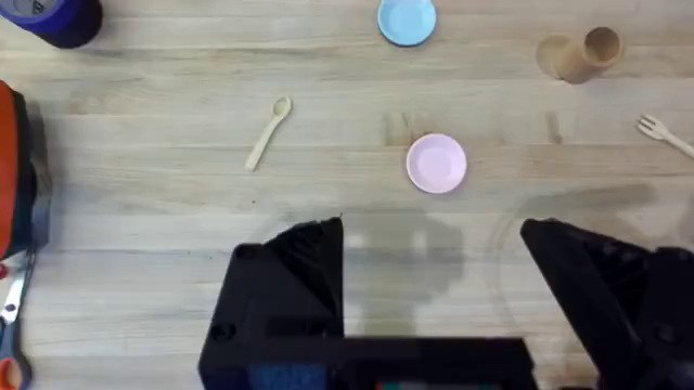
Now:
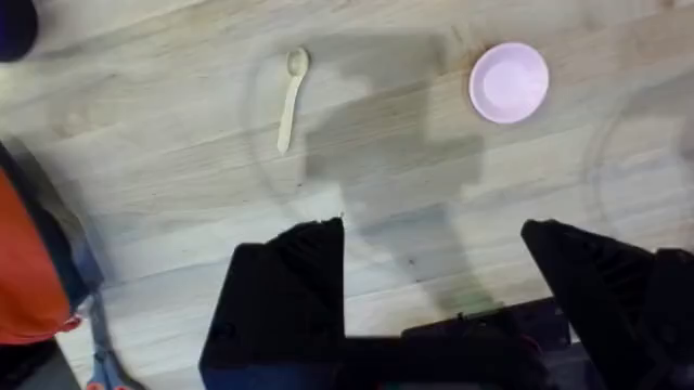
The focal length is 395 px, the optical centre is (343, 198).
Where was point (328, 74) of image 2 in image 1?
[302, 121]
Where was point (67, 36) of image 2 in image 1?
[116, 43]
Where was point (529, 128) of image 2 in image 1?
[448, 203]
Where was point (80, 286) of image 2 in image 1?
[26, 237]
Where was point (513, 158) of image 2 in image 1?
[432, 225]
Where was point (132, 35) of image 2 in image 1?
[165, 56]
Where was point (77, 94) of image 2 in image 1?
[103, 85]
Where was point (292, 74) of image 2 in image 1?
[275, 114]
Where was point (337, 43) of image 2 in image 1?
[316, 102]
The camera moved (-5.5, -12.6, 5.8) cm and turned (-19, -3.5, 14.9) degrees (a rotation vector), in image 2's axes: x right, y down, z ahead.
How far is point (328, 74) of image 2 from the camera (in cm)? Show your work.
Match in image 1: (302, 121)
Lens distortion: small
Corrected for the turn = (302, 121) rotated by (19, 3.5, -14.9) degrees = (284, -15)
Shift in y = -15 - 74 = -89 px
Pixels from centre = -15 - 198 = -213 px
Depth = (focal length × move down - pixels from centre × move ahead) / shift = (395 × (-12.6) - (-213) × 5.8) / (-89) = (-4977 - (-1235.4)) / (-89) = -3741.6 / (-89) = 42.0 cm
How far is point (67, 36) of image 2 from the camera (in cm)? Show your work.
Match in image 1: (116, 43)
Lens distortion: small
Corrected for the turn = (116, 43) rotated by (19, 3.5, -14.9) degrees = (55, -48)
Shift in y = -48 - 36 = -84 px
Pixels from centre = -48 - 198 = -246 px
Depth = (focal length × move down - pixels from centre × move ahead) / shift = (395 × (-12.6) - (-246) × 5.8) / (-84) = (-4977 - (-1426.8)) / (-84) = -3550.2 / (-84) = 42.3 cm
